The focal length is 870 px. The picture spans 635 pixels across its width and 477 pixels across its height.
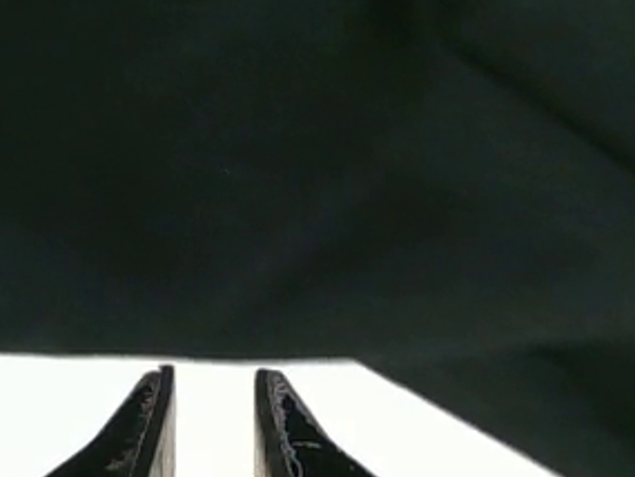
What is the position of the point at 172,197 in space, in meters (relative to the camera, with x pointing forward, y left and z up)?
(0.165, 0.028, 0.008)

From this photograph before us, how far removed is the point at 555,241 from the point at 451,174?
27 millimetres

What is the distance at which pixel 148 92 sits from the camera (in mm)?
156

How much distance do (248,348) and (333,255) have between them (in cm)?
2.6

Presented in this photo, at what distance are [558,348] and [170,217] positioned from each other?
107 mm

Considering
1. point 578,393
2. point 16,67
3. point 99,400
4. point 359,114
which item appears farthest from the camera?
point 578,393

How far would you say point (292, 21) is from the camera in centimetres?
16.6

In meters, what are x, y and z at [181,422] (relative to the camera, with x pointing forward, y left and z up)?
(0.211, 0.034, -0.045)

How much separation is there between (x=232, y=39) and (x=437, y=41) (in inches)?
1.77

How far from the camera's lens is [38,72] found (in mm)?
152

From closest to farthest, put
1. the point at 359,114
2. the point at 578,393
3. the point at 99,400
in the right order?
1. the point at 359,114
2. the point at 99,400
3. the point at 578,393

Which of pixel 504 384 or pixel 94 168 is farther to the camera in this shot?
pixel 504 384

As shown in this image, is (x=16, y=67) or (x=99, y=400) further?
(x=99, y=400)

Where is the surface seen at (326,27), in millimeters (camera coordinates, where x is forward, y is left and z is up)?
(171, -1, 41)

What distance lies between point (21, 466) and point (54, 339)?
4.9 centimetres

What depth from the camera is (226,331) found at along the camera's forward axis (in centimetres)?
17.6

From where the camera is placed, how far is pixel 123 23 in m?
0.151

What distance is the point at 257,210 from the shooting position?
172 mm

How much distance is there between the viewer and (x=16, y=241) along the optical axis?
163 mm

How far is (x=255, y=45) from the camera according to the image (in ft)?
0.535

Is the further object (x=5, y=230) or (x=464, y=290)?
(x=464, y=290)

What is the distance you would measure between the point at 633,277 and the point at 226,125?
0.312ft

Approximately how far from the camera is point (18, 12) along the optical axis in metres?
0.149
